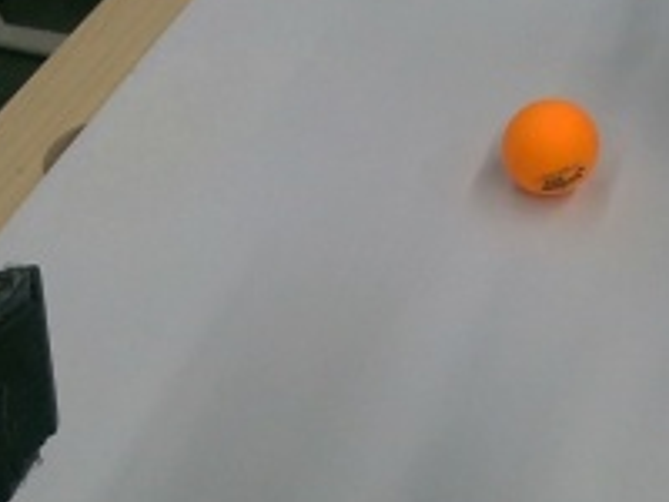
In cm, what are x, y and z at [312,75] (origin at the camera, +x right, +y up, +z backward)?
(-1.2, 9.6, -39.5)

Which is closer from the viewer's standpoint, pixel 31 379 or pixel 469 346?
pixel 31 379

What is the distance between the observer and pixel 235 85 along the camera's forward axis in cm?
40.2

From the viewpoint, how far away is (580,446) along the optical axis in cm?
25.0

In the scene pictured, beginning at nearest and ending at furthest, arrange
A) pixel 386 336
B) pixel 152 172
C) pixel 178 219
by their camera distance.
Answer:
pixel 386 336 < pixel 178 219 < pixel 152 172

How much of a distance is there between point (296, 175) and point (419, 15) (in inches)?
5.13

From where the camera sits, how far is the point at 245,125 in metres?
0.380

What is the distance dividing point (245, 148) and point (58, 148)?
13.4 centimetres

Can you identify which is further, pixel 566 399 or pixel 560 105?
pixel 560 105

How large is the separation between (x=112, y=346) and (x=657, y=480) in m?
0.218

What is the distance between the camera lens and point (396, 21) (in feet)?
1.340

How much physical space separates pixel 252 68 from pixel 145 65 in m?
0.070

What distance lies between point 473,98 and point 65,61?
285 millimetres

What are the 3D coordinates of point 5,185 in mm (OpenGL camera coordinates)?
(-191, 38, -420)

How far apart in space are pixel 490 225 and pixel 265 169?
0.377 feet

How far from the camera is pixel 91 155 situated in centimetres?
39.1

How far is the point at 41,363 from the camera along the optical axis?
80 mm

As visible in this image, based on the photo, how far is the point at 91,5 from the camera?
174.7 cm

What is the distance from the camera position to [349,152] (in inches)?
13.97

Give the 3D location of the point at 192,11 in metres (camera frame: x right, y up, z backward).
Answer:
(-0.089, 0.151, -0.454)

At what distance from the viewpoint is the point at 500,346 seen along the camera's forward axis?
0.911ft

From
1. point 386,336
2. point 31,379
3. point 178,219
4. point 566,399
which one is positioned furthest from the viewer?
point 178,219

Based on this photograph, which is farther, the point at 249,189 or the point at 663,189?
the point at 249,189
